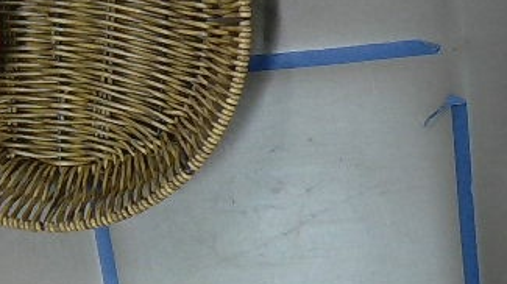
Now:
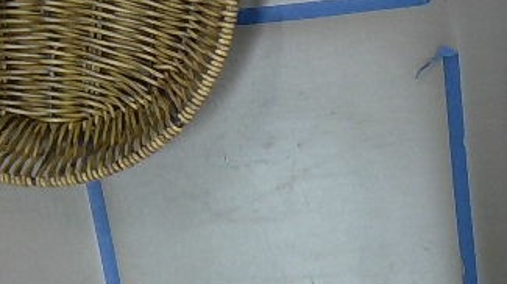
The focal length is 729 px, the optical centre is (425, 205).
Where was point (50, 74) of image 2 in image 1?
[60, 117]
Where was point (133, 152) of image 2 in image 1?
[142, 198]
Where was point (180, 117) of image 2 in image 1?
[189, 165]
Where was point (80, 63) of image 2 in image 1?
[90, 107]
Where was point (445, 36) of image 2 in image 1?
[454, 85]
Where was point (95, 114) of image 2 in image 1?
[105, 158]
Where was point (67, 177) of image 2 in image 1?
[76, 222]
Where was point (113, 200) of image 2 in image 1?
[120, 244]
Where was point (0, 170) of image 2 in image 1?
[9, 215]
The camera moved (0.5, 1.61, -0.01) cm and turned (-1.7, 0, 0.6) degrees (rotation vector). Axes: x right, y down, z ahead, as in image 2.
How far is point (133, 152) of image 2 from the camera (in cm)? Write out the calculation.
In image 1: (142, 198)
Lens distortion: small
Without the rotation = (142, 198) rotated by (1.7, 0, -0.6) degrees = (142, 179)
Parallax in y = 179 - 152 = 27 px
Pixels from centre = 179 - 205 = -26 px
Depth = (focal length * move down - pixels from centre * move ahead) / parallax = (729 * 1.61 - (-26) * (-0.01)) / 27 = (1173.69 - 0.26) / 27 = 1173.43 / 27 = 43.5 cm
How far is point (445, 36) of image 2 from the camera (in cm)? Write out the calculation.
In image 1: (454, 85)
Lens distortion: small
Without the rotation = (454, 85) rotated by (1.7, 0, -0.6) degrees = (453, 62)
Parallax in y = 62 - 36 = 26 px
Pixels from centre = 62 - 205 = -143 px
Depth = (focal length * move down - pixels from centre * move ahead) / parallax = (729 * 1.61 - (-143) * (-0.01)) / 26 = (1173.69 - 1.43) / 26 = 1172.26 / 26 = 45.1 cm
